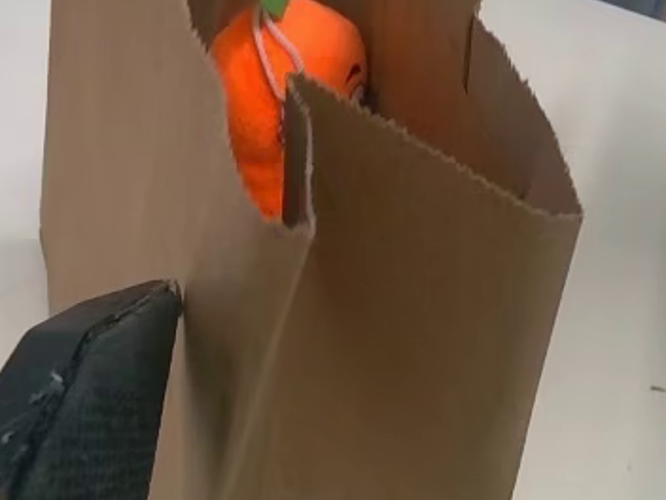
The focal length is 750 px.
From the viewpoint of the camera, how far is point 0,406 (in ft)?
0.22

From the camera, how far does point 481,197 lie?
3.55 inches

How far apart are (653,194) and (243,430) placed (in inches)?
14.56

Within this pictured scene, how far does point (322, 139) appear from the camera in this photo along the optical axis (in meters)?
0.09

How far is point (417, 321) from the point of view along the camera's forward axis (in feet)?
0.33

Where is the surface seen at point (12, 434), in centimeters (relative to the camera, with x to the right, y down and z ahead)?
(-2.6, 1.5, 6.4)

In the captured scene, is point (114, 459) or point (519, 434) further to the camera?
point (519, 434)

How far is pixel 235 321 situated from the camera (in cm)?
9.1

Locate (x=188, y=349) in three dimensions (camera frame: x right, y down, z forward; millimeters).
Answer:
(-19, 13, 102)

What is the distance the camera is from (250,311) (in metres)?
0.09

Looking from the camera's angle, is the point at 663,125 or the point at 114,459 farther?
the point at 663,125

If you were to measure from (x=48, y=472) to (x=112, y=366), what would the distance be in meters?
0.02

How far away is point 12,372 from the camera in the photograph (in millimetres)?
71

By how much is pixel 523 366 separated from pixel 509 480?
0.03 m

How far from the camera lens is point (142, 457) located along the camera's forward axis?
3.39 inches

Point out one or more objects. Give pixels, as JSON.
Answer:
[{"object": "orange carrot toy", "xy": [250, 93]}]

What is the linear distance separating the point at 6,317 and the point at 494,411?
8.33 inches

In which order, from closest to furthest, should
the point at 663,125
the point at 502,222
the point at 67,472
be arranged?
the point at 67,472, the point at 502,222, the point at 663,125
